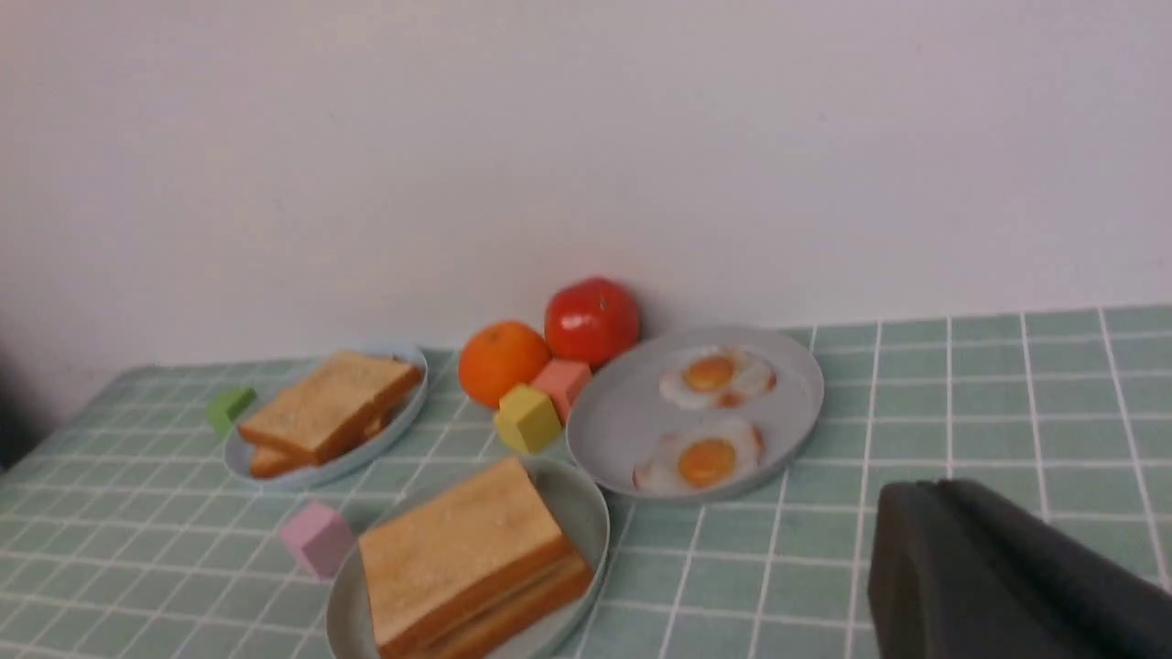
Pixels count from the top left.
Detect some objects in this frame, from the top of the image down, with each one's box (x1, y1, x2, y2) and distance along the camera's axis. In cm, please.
red apple: [545, 276, 639, 370], 64.6 cm
orange fruit: [458, 320, 551, 409], 65.8 cm
gray plate: [566, 327, 824, 502], 62.7 cm
light blue plate: [223, 343, 429, 491], 74.1 cm
fried egg: [659, 347, 776, 409], 63.1 cm
toast sandwich: [238, 351, 422, 466], 68.7 cm
pink block: [530, 359, 591, 427], 64.1 cm
yellow block: [494, 384, 562, 454], 61.6 cm
green block: [205, 387, 256, 438], 82.6 cm
fried egg: [632, 417, 765, 495], 55.8 cm
toast sandwich: [358, 457, 590, 659], 47.3 cm
gray plate: [327, 458, 610, 659], 56.8 cm
pink block: [279, 502, 355, 579], 57.2 cm

